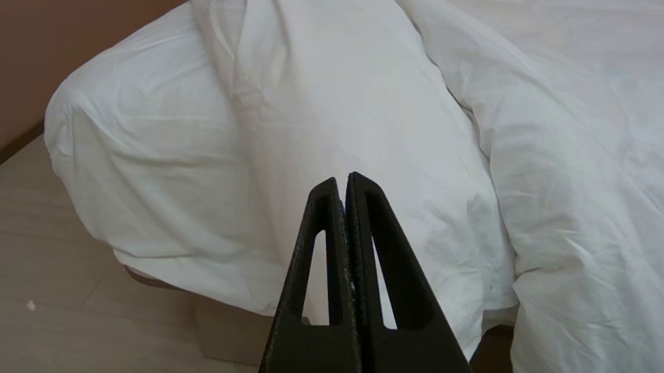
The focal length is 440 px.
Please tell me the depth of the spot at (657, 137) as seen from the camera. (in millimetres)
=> ~483 mm.
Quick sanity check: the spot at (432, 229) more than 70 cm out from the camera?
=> No.
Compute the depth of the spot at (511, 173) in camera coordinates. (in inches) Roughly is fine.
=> ~16 in.
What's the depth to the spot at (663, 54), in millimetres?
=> ~634 mm.
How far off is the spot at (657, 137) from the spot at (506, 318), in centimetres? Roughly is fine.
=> ~25 cm.
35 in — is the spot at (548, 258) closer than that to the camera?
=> Yes.
